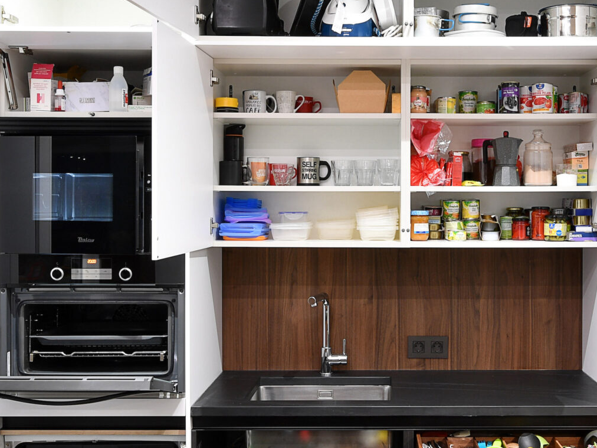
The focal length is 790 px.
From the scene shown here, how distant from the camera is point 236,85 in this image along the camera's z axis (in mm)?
2870

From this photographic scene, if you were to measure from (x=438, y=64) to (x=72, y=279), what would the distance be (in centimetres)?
136

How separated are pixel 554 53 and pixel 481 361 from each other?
3.67 feet

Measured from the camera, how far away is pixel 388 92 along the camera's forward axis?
2708 millimetres

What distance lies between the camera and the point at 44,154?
249 cm

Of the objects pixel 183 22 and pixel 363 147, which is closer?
pixel 183 22

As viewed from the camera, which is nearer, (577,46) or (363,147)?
(577,46)

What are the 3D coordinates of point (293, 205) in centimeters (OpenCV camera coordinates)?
(-1, -7, 290)

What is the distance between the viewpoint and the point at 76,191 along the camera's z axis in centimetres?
247

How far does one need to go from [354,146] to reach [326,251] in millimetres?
391

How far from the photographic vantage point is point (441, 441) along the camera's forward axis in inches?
95.1

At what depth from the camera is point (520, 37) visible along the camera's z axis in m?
2.39

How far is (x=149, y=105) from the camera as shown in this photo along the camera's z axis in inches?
99.1

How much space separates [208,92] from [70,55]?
1.50ft

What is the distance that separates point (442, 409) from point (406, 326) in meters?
0.54

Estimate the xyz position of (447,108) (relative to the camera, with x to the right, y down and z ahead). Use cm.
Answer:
(50, -38, 256)

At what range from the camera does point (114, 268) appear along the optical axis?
8.10 feet

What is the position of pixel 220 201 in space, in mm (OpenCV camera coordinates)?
(-262, -79, 2777)

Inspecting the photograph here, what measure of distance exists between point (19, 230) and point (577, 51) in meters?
1.79

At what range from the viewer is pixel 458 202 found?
8.68 ft

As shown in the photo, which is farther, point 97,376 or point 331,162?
point 331,162
